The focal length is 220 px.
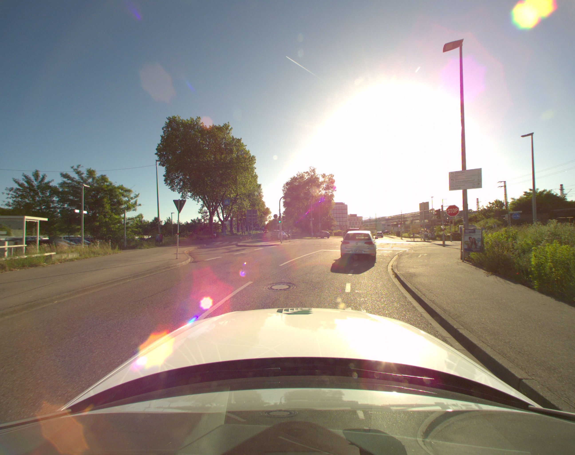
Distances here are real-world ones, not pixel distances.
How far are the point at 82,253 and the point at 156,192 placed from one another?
10661 millimetres

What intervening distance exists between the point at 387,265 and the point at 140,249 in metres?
17.8

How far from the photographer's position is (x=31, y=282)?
6.22 metres

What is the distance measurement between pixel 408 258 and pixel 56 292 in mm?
12567

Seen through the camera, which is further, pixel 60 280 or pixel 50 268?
pixel 50 268

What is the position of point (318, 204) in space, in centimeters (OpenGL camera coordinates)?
(813, 627, -6424)

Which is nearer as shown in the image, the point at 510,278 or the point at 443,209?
the point at 510,278

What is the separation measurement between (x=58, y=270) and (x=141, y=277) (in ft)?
11.6

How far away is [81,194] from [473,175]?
81.9 feet

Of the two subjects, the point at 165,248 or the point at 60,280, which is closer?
the point at 60,280

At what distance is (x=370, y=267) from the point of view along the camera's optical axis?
327 inches

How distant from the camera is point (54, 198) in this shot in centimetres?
1597

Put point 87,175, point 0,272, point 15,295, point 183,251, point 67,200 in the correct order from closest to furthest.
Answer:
point 15,295
point 0,272
point 183,251
point 67,200
point 87,175

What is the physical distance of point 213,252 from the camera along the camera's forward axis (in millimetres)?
16056

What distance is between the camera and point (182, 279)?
689 cm

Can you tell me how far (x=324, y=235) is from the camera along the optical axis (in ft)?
151

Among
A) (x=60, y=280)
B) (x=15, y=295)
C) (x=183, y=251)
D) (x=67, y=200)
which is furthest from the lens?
(x=67, y=200)

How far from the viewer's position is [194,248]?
64.1 ft

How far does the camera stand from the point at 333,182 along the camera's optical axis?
66585mm

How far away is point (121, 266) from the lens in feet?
29.6

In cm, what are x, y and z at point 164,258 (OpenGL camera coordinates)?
(-678, -170, -1144)

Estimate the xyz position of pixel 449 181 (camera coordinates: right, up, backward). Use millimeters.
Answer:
(6243, 1750, -8524)

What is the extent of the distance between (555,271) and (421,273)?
263 cm
